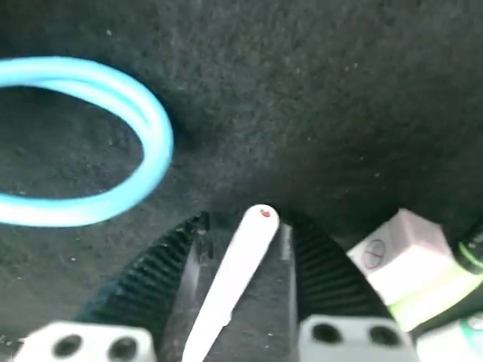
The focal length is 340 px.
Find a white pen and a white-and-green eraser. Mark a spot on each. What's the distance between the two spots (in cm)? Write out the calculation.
White pen: at (230, 283), depth ≈ 14.1 cm
White-and-green eraser: at (407, 260), depth ≈ 10.2 cm
Offset in the image plane ≈ 5.7 cm
Depth offset = 14.1 - 10.2 = 3.9 cm
Straight-line distance = sqrt(offset in the image plane^2 + depth offset^2) = sqrt(5.7^2 + 3.9^2) = 6.9 cm
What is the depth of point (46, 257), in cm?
15.8
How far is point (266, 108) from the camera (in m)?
0.09
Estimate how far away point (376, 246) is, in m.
0.11
